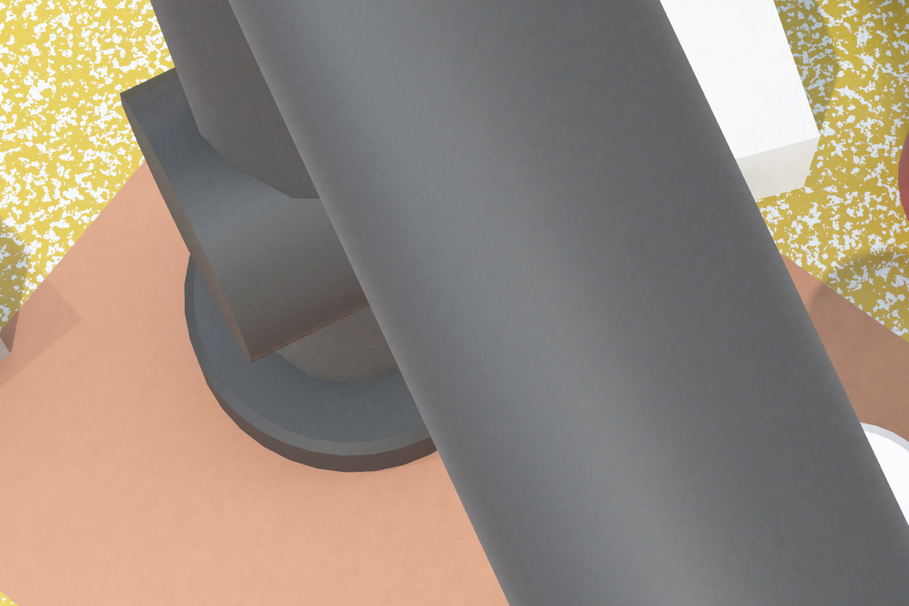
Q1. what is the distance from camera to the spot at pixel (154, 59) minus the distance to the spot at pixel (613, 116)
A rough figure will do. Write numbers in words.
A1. sixty-one centimetres

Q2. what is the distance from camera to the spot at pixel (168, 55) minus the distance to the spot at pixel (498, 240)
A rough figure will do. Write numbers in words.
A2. sixty-one centimetres

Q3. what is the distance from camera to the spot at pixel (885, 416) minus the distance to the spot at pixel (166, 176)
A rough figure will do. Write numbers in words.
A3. twenty-one centimetres

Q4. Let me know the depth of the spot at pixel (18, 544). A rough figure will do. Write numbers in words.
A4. one hundred three centimetres

